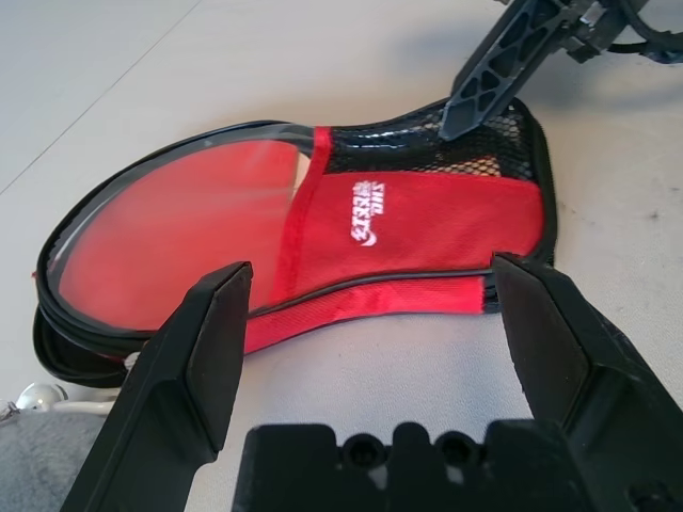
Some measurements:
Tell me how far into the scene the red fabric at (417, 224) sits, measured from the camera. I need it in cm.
19.0 cm
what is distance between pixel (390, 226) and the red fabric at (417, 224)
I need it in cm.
1.2 cm
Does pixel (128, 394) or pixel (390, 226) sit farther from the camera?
pixel (390, 226)
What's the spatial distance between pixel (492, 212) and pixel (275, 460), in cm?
15.7 cm
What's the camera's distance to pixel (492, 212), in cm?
18.8 cm
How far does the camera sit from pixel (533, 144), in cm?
20.8 cm
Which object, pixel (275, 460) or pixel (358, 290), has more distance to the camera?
pixel (358, 290)
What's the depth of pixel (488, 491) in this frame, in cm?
5.5 cm
